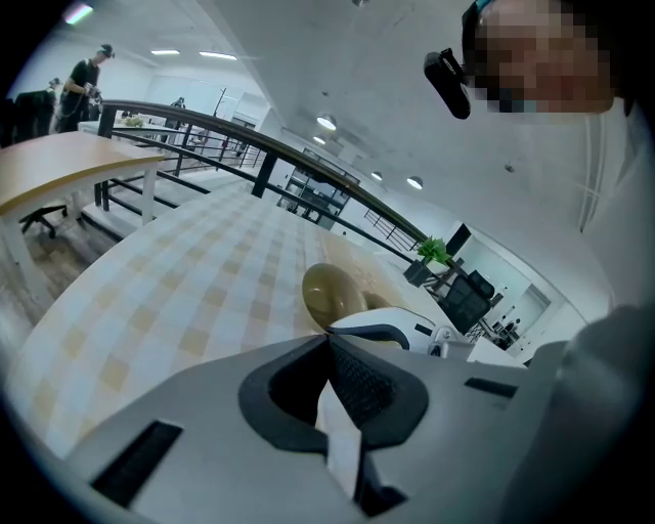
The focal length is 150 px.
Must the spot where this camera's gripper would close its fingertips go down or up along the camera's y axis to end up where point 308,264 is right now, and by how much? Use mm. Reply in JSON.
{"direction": "up", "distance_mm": 42}

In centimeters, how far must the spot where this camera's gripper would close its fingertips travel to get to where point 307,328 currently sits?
14.7

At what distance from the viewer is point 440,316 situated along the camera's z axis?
0.641m

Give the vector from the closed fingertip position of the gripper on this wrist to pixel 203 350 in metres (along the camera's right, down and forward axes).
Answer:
(-0.148, 0.050, 0.023)

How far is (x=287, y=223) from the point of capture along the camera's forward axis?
20.95 inches

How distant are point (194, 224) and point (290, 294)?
0.261 meters

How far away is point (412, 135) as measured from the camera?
9.194ft

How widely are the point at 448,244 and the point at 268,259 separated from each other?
5.540m

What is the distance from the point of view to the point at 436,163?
121.45 inches

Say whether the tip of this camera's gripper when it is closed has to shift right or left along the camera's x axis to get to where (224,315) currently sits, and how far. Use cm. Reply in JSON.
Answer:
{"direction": "left", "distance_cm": 14.6}

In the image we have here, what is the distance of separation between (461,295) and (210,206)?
210.1 centimetres

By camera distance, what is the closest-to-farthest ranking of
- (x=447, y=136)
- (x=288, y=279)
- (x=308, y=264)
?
(x=288, y=279) < (x=308, y=264) < (x=447, y=136)

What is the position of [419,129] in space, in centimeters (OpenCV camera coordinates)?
(204.0, -288.7, 249.0)

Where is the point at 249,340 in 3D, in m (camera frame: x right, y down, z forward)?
(-0.100, 0.104, 0.176)

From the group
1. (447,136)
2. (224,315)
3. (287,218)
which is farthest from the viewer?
(447,136)

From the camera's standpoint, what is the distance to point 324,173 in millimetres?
756

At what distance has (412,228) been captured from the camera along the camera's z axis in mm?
1013

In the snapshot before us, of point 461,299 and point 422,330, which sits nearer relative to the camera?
point 422,330

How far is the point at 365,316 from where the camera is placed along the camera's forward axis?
0.157 m

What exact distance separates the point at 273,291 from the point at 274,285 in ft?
0.052

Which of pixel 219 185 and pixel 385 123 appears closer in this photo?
pixel 219 185

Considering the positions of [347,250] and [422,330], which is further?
[347,250]

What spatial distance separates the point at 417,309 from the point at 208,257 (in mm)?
681

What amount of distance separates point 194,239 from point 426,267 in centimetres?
94.2

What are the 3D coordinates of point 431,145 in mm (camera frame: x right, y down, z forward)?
(2434, -2661, 2689)

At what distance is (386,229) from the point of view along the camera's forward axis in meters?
5.390

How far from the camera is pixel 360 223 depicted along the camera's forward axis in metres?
5.906
